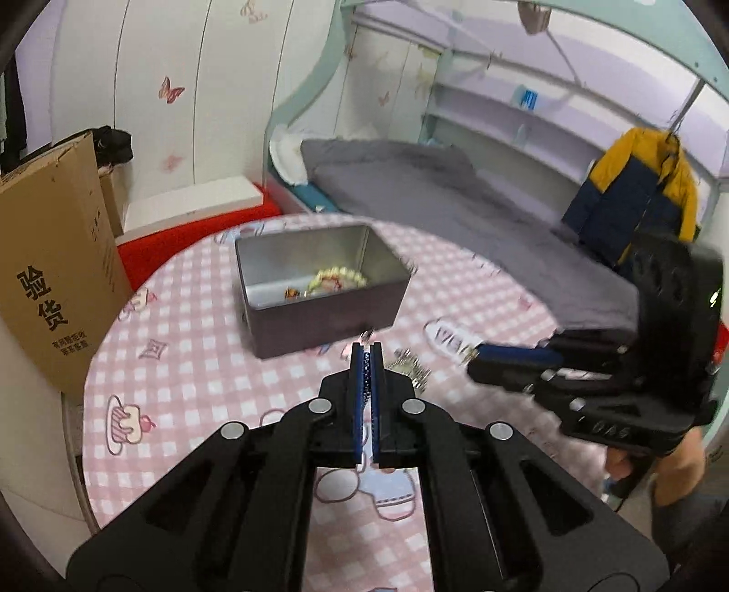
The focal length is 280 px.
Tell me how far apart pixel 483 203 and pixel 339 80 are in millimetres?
994

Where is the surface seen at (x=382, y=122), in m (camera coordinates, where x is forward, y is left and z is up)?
(1.584, -0.101, 1.003)

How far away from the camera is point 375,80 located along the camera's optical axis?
52.97 inches

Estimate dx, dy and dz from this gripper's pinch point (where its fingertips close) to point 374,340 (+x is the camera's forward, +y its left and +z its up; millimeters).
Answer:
(135, -8, -22)

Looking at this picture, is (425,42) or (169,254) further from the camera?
(425,42)

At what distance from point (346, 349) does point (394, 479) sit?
0.401 ft

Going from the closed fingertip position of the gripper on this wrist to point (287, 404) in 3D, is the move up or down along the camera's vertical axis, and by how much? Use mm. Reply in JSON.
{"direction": "down", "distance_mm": 61}

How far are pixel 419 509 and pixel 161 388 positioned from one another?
0.22 m

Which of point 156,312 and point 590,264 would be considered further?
point 590,264

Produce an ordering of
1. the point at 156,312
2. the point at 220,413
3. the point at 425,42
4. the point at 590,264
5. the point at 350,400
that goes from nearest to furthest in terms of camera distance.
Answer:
the point at 350,400 → the point at 220,413 → the point at 156,312 → the point at 590,264 → the point at 425,42

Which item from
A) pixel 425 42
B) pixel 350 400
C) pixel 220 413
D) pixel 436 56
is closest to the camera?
pixel 350 400

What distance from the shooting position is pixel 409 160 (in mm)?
1363

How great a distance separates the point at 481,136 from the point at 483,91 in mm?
318

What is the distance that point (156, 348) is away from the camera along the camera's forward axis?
19.9 cm

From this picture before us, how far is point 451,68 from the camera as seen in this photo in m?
1.49

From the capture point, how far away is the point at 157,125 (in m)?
0.83

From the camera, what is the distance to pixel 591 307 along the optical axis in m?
0.73

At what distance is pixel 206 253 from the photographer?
30.9 cm

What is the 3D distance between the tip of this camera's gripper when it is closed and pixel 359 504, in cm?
11.9

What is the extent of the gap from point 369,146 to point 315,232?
1.18 metres

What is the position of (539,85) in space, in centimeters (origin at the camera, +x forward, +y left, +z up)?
(110.7, -100.1, 113.6)

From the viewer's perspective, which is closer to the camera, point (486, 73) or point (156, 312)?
point (156, 312)

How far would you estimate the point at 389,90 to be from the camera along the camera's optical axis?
1.44 metres

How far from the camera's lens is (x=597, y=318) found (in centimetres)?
69.4

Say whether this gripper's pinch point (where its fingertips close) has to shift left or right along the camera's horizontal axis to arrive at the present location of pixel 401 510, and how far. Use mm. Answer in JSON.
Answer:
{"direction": "right", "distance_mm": 24}

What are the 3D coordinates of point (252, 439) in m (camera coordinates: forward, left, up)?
(0.066, 0.032, -0.045)

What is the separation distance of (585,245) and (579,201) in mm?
261
